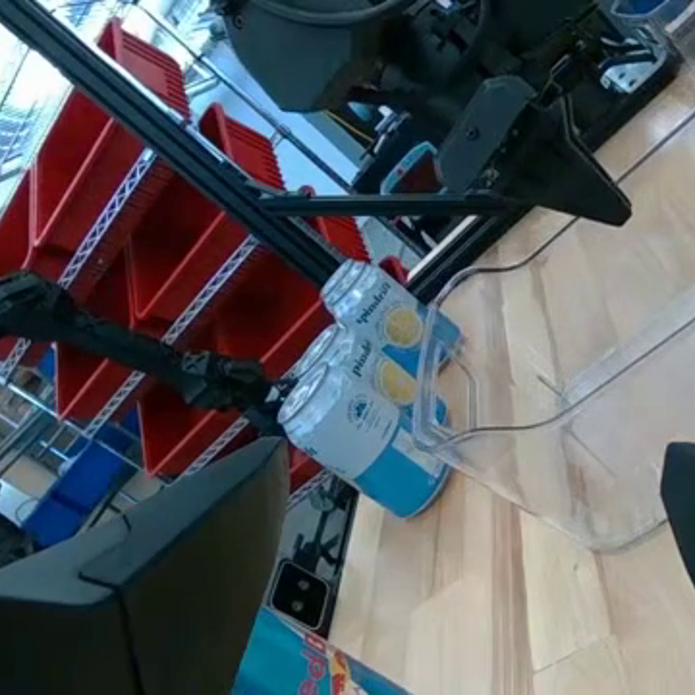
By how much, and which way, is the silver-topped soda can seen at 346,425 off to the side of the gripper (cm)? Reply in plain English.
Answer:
Relative to the jaws, the side-to-side position of the silver-topped soda can seen at 346,425 is 6.1 cm to the left.
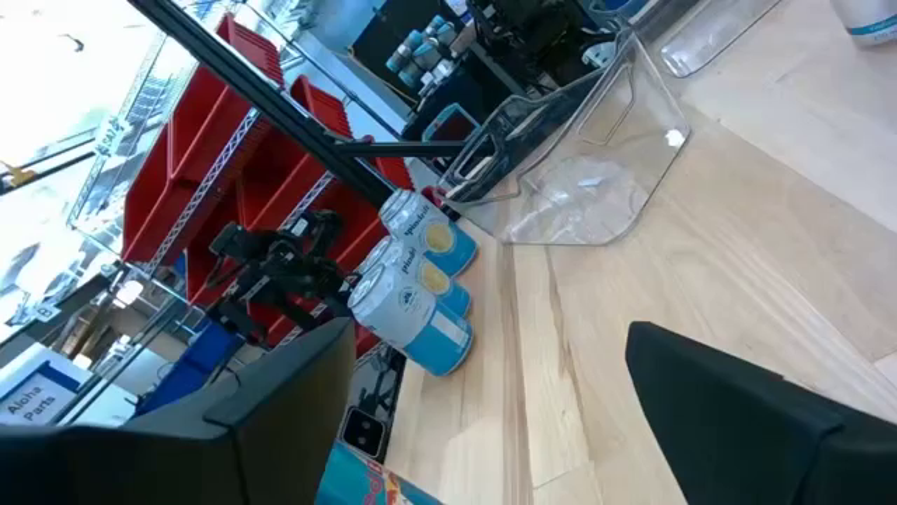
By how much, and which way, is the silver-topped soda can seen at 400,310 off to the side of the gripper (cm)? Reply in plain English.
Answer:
Relative to the jaws, the side-to-side position of the silver-topped soda can seen at 400,310 is 5.8 cm to the left.
